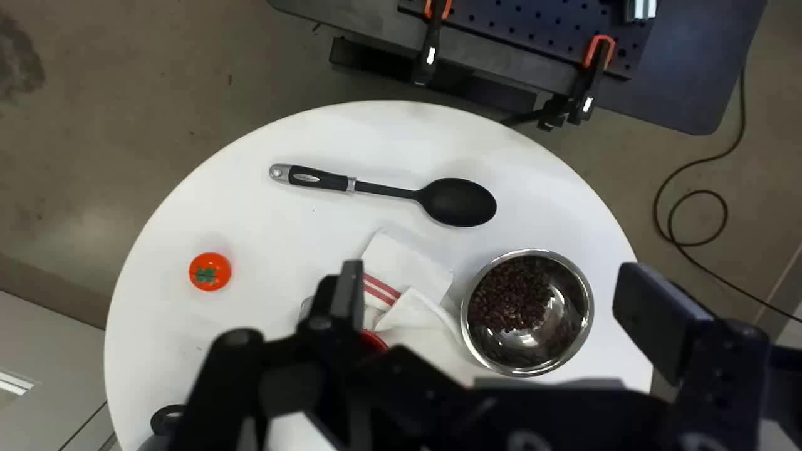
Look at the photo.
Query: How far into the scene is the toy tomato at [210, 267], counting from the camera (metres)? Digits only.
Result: 0.699
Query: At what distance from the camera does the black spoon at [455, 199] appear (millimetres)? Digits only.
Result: 687
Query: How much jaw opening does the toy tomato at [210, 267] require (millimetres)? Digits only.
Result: 61
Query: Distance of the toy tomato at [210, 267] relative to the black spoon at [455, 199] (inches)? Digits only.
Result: 15.2
